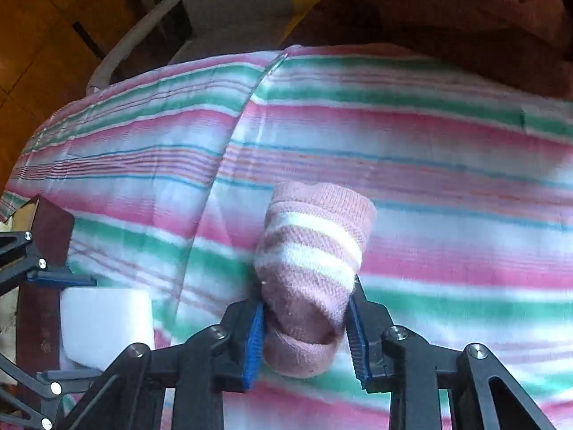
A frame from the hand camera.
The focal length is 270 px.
Viewed upside down, would the pink sock at pixel <317, 229> look lower in the photo than the white foam block at pixel <112, 315>? yes
In a swap of the pink sock at pixel <317, 229> and the white foam block at pixel <112, 315>, is the pink sock at pixel <317, 229>'s trip across the image toward the right or left? left
With a barrier placed midway between the white foam block at pixel <112, 315> and the pink sock at pixel <317, 229>, which side of it in the image, left or right, would the arm reach to grab the pink sock at pixel <317, 229>? right
